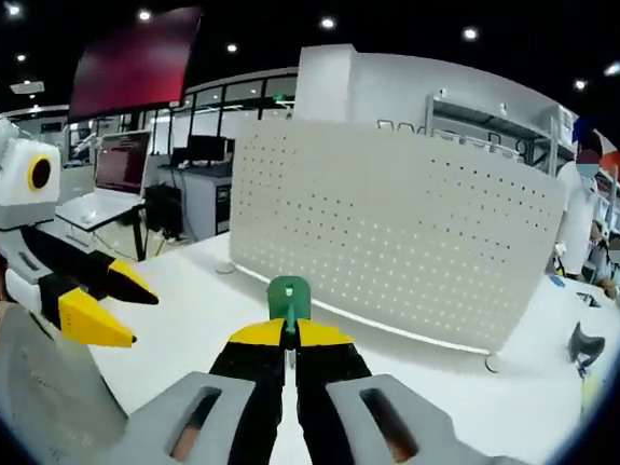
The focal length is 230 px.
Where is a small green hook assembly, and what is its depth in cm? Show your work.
Location: (289, 299)
Endpoints: (267, 304), (311, 304)
Apparent span = 311 - 267 = 44 px
Real span ≈ 2.6 cm
Distance from the camera = focal length * real span / apparent span = 230 * 2.6 / 44 = 13.6 cm
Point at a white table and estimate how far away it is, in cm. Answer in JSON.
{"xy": [190, 315], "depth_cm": 38.0}
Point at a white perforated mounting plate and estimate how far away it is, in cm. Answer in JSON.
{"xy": [395, 238], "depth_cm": 36.5}
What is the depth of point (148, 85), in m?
0.50
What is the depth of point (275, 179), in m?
0.47
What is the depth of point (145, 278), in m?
0.45
